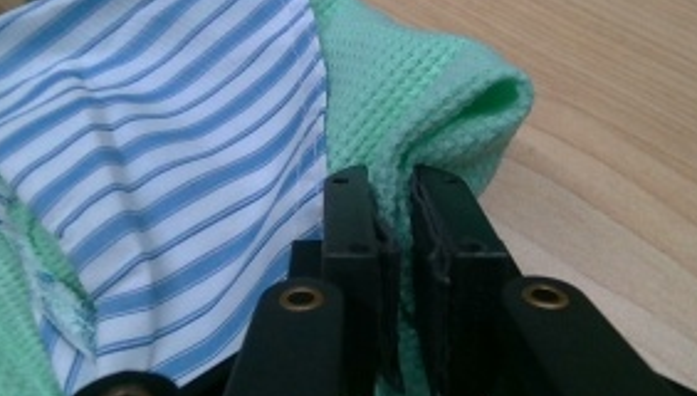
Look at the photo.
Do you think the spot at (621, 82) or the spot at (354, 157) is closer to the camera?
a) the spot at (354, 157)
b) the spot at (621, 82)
a
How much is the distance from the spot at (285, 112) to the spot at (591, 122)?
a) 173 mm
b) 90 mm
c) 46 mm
b
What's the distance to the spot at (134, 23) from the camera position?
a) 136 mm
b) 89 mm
a
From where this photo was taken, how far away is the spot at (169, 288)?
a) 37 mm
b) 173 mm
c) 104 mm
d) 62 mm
c
